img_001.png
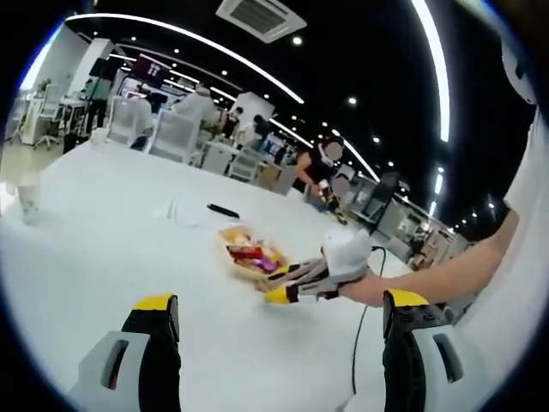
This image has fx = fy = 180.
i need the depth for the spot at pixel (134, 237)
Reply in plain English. The range from the camera to the spot at pixel (134, 237) is 28.1 cm.
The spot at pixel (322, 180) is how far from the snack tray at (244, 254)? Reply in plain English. The distance separating the snack tray at (244, 254) and the spot at pixel (322, 180) is roughly 133.3 cm.
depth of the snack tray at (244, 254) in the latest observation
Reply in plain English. The distance between the lens and the snack tray at (244, 254) in the latest observation is 41.0 cm.
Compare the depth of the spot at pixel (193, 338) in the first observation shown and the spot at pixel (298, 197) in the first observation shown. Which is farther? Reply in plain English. Measured from the camera, the farther of the spot at pixel (193, 338) in the first observation shown and the spot at pixel (298, 197) in the first observation shown is the spot at pixel (298, 197) in the first observation shown.
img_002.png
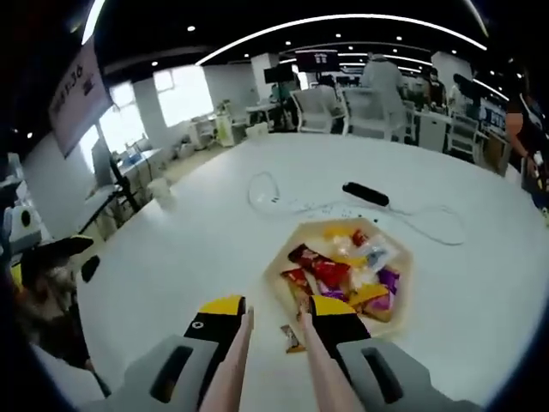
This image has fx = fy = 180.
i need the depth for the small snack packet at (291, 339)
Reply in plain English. The small snack packet at (291, 339) sits 18.0 cm from the camera.
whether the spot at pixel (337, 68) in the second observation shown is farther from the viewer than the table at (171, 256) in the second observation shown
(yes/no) Yes
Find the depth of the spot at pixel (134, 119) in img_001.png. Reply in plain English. The spot at pixel (134, 119) in img_001.png lies at roughly 123.5 cm from the camera.
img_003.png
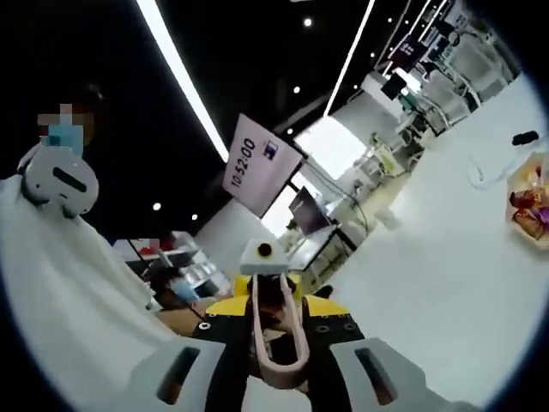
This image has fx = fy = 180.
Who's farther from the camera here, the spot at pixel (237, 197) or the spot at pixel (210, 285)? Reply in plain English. Of the spot at pixel (237, 197) and the spot at pixel (210, 285), the more remote from the camera is the spot at pixel (210, 285).
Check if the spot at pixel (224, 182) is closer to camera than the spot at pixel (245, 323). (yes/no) No
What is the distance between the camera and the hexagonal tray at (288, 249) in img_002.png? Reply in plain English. The z-distance from the camera to the hexagonal tray at (288, 249) in img_002.png is 27.1 cm.
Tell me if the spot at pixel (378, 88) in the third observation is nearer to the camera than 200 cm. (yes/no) No
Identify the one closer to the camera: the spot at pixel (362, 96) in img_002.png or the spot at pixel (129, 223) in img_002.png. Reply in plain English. Of the spot at pixel (362, 96) in img_002.png and the spot at pixel (129, 223) in img_002.png, the shallower in depth is the spot at pixel (129, 223) in img_002.png.
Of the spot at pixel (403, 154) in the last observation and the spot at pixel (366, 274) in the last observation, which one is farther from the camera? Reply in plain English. As for the spot at pixel (366, 274) in the last observation and the spot at pixel (403, 154) in the last observation, the farther away is the spot at pixel (403, 154) in the last observation.
